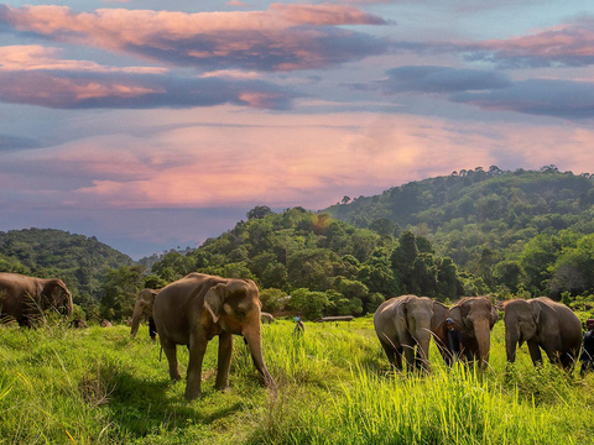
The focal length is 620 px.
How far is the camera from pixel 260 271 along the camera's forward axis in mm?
64525

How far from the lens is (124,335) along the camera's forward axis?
18209 mm

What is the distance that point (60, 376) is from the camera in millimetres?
9251

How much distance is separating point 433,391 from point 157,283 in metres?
32.4

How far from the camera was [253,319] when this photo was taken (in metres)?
10.6

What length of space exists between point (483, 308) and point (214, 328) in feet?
19.1

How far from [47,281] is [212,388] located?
10.5 meters

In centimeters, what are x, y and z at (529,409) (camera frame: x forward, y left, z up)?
(679, -256, -207)

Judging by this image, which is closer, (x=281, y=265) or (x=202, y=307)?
(x=202, y=307)

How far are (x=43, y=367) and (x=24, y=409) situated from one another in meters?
3.62

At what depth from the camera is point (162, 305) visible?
40.0 ft

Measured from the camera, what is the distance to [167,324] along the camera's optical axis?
1193cm

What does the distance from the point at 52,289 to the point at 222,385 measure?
10.3 m

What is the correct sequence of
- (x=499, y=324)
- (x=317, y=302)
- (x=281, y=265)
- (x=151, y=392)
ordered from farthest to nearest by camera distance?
(x=281, y=265) → (x=317, y=302) → (x=499, y=324) → (x=151, y=392)

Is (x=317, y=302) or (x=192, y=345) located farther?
(x=317, y=302)

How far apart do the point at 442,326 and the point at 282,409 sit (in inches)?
279

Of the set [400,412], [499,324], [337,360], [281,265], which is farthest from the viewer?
[281,265]

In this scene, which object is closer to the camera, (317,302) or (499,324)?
(499,324)

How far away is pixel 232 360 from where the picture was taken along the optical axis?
40.5 feet

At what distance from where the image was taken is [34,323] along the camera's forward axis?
15935mm

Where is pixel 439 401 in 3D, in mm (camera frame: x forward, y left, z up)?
(6467, -1494, -1872)

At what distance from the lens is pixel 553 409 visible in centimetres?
792

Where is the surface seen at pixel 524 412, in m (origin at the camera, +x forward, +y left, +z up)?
(6.77, -2.49, -2.09)
